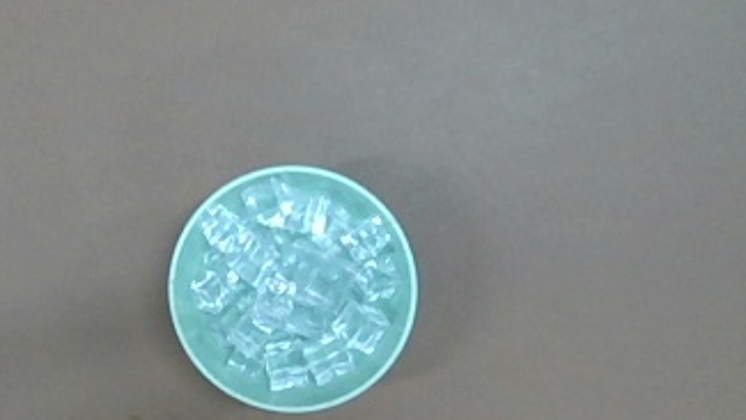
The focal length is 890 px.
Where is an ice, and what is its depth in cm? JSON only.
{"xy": [294, 285], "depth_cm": 49.7}
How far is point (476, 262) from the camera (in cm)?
52.8
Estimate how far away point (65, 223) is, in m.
0.537
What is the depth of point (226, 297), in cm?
50.0
